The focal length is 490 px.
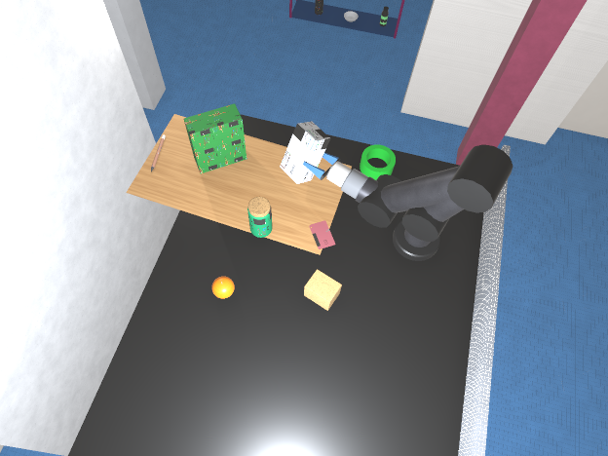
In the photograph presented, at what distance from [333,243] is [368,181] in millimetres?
208

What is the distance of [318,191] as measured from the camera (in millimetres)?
1529

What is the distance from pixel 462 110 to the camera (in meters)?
2.69

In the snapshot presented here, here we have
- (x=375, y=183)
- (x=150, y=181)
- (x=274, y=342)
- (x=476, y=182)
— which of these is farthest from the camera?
(x=150, y=181)

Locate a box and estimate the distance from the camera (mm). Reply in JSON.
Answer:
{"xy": [322, 289], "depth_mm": 1302}

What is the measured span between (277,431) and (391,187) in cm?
69.1

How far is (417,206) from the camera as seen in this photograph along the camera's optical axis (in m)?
1.26

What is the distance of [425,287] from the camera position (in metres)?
1.39

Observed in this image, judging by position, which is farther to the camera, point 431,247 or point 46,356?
point 46,356

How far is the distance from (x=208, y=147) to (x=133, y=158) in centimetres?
51.5

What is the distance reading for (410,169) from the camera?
1583mm

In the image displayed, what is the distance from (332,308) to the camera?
1.35m

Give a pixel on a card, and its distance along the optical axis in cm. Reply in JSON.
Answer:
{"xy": [322, 235], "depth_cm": 145.4}

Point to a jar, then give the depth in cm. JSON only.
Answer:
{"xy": [260, 216], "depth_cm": 133.7}

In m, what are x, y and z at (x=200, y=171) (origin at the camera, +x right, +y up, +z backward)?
(-0.325, 0.178, -1.531)

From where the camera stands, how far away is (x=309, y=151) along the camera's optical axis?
1.39 metres

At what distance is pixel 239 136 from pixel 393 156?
19.06 inches

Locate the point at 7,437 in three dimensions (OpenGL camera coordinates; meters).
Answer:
(-0.898, -0.633, -1.481)

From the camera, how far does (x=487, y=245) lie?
1.38 m

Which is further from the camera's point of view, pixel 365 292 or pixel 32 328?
pixel 32 328
